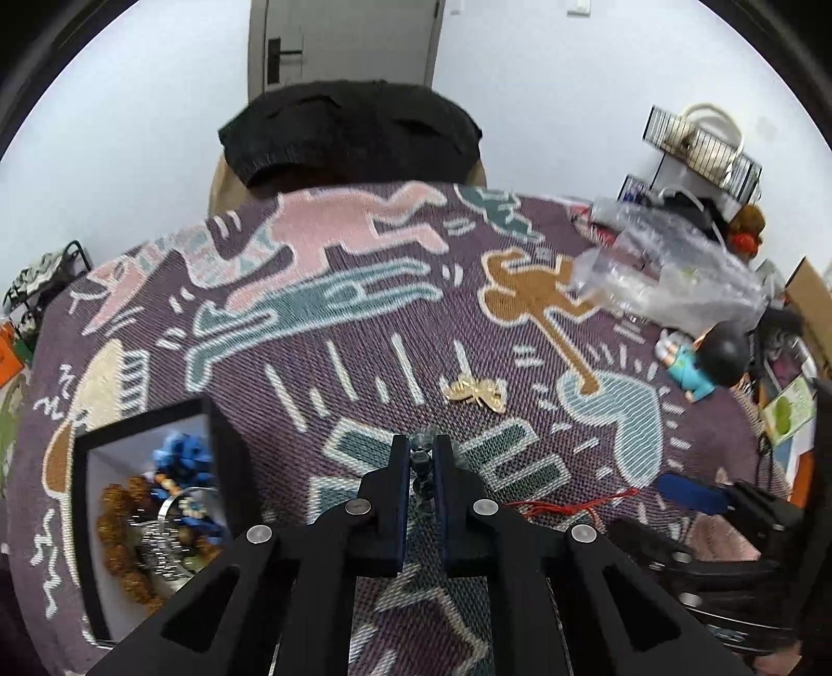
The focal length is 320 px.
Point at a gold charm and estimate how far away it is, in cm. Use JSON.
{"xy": [472, 390], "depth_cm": 21.0}
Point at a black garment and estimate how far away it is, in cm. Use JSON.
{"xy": [351, 132], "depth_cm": 43.7}
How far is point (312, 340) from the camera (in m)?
0.23
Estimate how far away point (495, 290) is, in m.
0.29
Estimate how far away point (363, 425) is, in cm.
19.1
